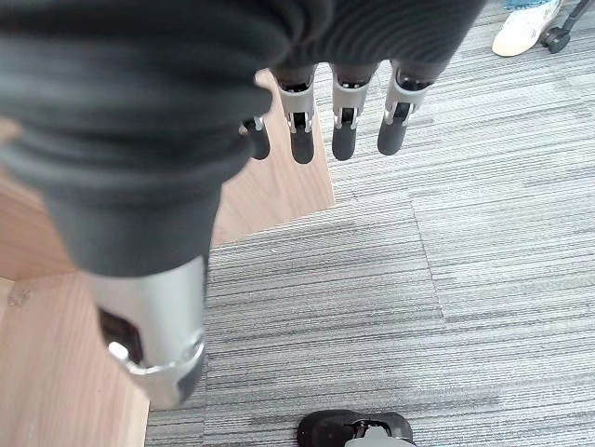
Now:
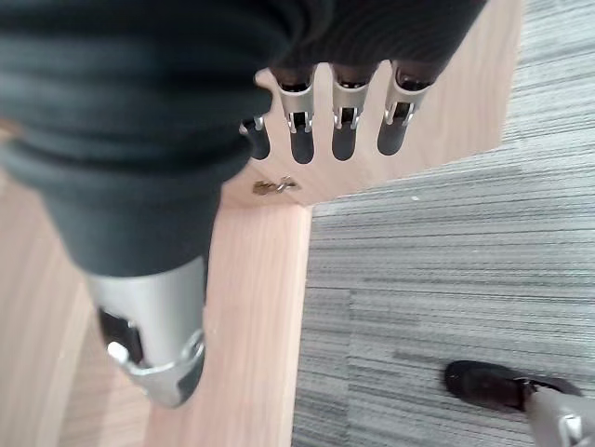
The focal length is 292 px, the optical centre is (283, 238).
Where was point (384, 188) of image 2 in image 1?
[246, 242]
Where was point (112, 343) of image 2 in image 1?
on the gripper
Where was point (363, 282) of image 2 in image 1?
[223, 344]
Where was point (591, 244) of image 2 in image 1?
[408, 285]
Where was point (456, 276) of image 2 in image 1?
[307, 324]
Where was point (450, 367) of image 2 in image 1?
[302, 423]
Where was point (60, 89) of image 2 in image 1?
on the gripper
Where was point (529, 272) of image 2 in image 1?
[364, 314]
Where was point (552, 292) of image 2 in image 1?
[383, 332]
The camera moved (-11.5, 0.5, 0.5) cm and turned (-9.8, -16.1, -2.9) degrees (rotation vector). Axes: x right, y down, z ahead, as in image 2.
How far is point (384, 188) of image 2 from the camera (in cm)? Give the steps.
Match in image 1: (246, 242)
Lens distortion: small
Without the rotation = (246, 242) rotated by (9.8, 16.1, 2.9) degrees = (330, 191)
Shift in x = 330 - 384 = -54 px
Pixels from centre = 330 - 283 = 47 px
Depth = (focal length · move right - pixels from centre · move ahead) / shift = (292 · (-11.5) - 47 · 0.5) / (-54) = (-3358 - 23.5) / (-54) = -3381.5 / (-54) = 62.6 cm
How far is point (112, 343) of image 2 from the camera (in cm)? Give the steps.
Match in image 1: it moves with the camera, so can't triangulate
Depth ≈ 7.0 cm
